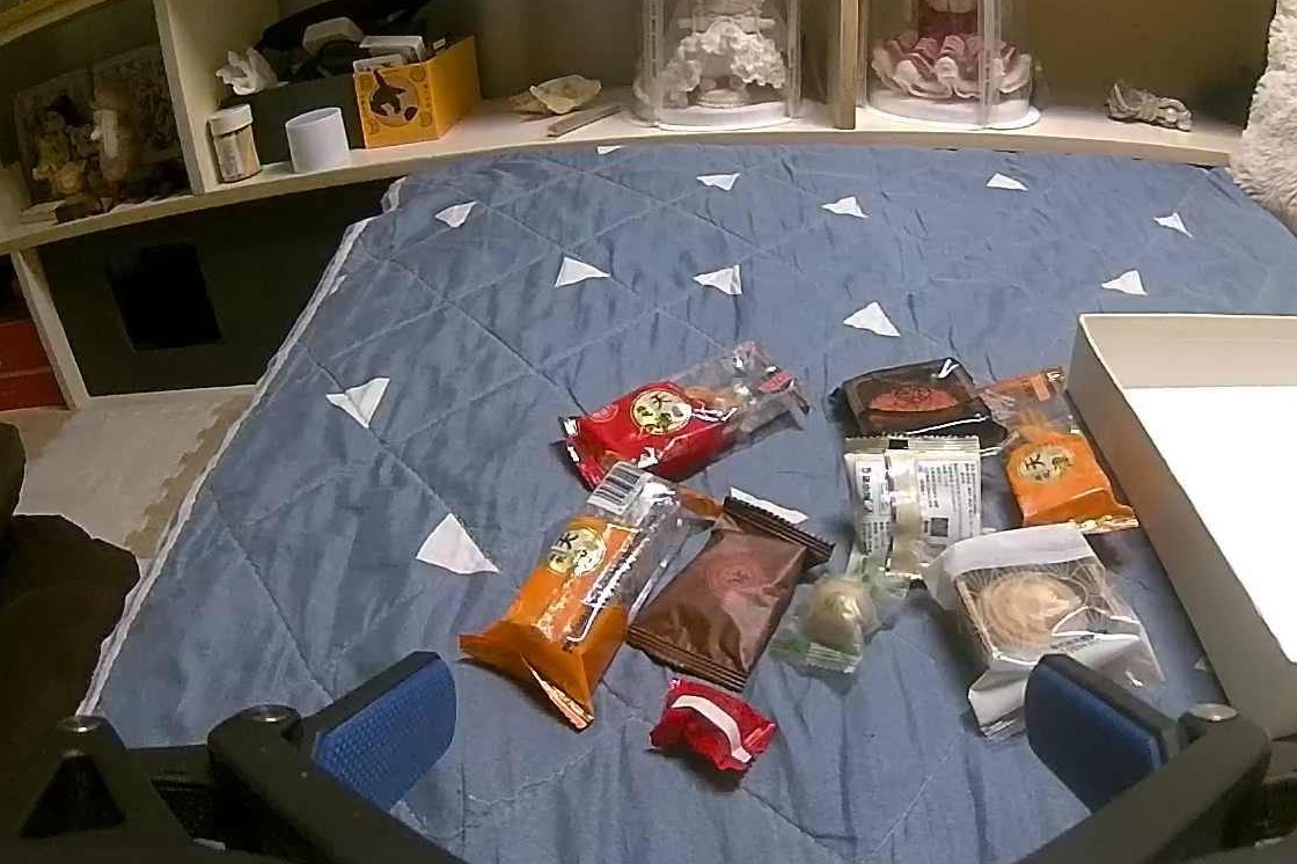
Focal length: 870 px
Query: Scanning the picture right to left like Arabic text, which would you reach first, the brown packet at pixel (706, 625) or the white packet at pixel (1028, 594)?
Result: the white packet
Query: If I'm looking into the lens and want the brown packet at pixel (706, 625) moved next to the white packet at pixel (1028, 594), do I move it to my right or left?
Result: left
